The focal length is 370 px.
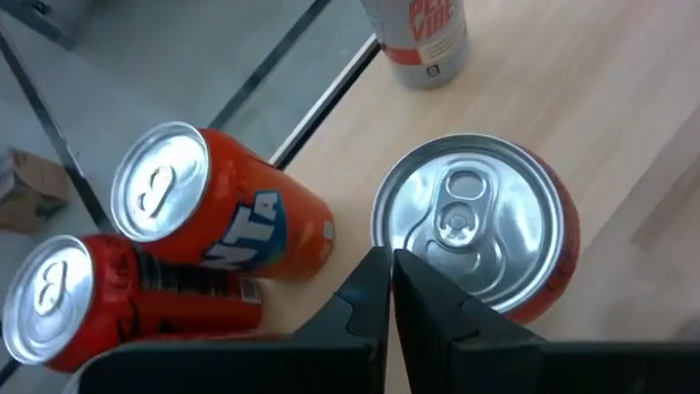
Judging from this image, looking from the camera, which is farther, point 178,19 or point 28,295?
point 178,19

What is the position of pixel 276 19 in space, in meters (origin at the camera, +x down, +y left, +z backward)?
(-0.798, 0.329, -1.664)

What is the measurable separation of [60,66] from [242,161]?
9.092ft

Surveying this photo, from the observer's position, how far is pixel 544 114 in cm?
22.6

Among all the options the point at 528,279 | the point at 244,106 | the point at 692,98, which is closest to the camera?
the point at 528,279

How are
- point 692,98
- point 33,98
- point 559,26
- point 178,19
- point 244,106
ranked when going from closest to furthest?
point 692,98, point 559,26, point 244,106, point 178,19, point 33,98

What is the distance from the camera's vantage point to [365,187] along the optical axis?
0.843 feet

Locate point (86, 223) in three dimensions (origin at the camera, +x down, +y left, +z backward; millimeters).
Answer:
(122, 1220, -1717)

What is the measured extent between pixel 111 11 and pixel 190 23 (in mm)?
709

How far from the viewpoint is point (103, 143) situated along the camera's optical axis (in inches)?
73.01

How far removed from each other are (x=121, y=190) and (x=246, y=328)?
0.116 m

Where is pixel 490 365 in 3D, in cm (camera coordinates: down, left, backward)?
(2.1, -1.8, -4.6)

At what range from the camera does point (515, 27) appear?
251 mm

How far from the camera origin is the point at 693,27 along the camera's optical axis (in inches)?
8.24

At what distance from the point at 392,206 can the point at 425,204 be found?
11 millimetres

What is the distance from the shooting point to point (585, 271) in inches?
9.11

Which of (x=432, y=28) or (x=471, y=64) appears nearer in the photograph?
(x=432, y=28)

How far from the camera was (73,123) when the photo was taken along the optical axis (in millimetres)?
2004

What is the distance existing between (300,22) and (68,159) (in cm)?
139.8

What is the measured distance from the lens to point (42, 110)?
2156 mm

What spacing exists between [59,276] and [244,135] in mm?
1419

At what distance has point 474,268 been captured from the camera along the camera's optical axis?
105 mm

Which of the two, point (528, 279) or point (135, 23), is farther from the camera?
point (135, 23)
